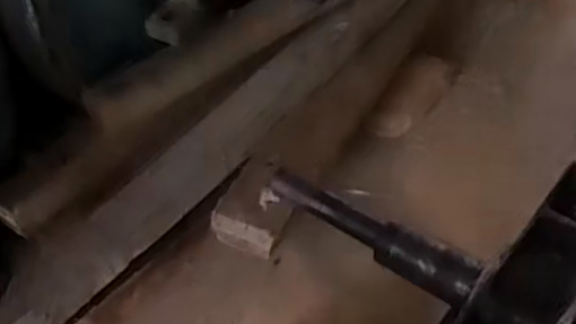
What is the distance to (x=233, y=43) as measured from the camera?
3.767 ft

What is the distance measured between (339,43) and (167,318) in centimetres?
57.6

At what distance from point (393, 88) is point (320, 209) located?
0.76 meters

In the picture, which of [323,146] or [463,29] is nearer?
[323,146]

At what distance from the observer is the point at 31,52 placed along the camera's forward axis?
1000mm

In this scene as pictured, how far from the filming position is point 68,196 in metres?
1.02

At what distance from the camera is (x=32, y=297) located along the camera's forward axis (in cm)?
86.9

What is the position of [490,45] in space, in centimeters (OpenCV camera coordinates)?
(42.5, -24.2, 145.0)

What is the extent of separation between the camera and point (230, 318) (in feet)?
3.38

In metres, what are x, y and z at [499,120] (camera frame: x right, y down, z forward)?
(0.417, -0.080, 1.350)

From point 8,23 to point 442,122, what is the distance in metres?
0.82

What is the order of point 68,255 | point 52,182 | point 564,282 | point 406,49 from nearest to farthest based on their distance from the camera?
point 564,282, point 68,255, point 52,182, point 406,49

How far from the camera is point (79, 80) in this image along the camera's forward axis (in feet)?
3.28

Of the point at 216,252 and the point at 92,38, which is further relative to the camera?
the point at 216,252

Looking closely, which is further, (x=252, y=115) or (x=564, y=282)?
(x=252, y=115)

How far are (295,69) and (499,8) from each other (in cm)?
61.5

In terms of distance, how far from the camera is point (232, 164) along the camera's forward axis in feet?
3.45

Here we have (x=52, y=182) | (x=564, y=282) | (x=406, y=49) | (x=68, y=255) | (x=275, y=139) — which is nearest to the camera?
(x=564, y=282)

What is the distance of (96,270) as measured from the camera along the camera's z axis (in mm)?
921

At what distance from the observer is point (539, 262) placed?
1.727 feet

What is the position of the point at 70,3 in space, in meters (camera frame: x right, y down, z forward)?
(-0.314, -0.227, 0.961)

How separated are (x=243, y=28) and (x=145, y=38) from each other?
0.18m

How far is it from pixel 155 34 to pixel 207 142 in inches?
7.42
